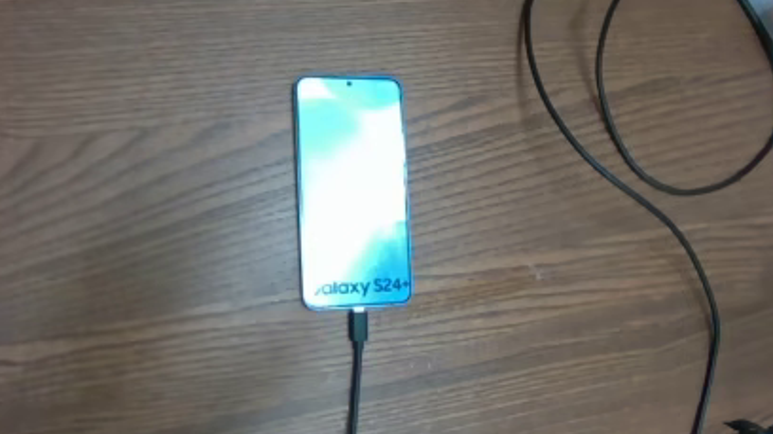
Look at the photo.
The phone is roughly 7.6 centimeters across.
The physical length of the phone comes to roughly 15.6 centimeters.
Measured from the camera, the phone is 42.0 centimeters away.
